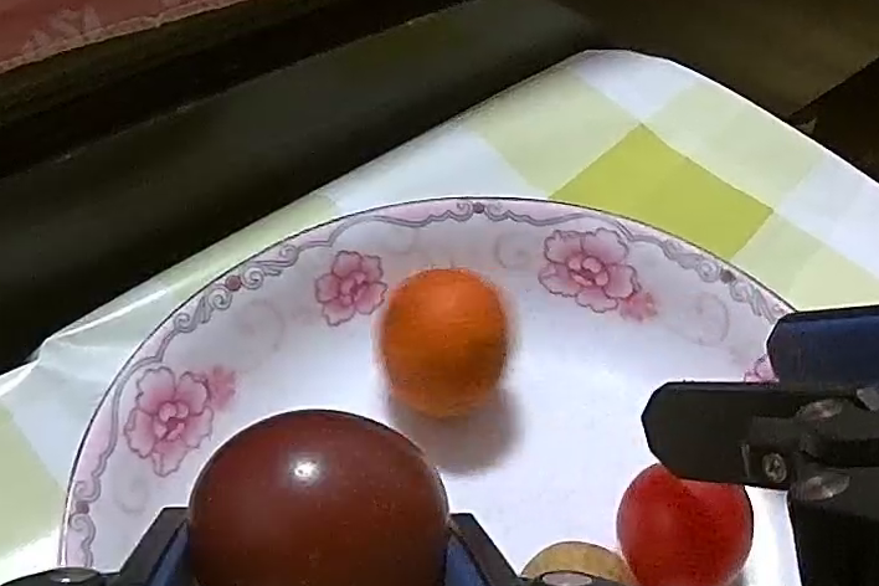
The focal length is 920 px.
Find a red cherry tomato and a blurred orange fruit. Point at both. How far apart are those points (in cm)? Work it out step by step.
Red cherry tomato: pixel (684, 530), depth: about 17.1 cm
Blurred orange fruit: pixel (442, 340), depth: about 19.9 cm
Gap across the image: about 6.0 cm
Depth gap = 19.9 - 17.1 = 2.8 cm
Distance = sqrt(gap across the image^2 + depth gap^2) = sqrt(6.0^2 + 2.8^2) = 6.6 cm
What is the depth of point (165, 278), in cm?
24.7
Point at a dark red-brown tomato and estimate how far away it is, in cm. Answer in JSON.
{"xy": [318, 527], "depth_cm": 12.4}
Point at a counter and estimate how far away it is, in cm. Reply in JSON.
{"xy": [669, 189], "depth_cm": 27.9}
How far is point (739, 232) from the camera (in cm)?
26.7
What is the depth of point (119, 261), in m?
0.253
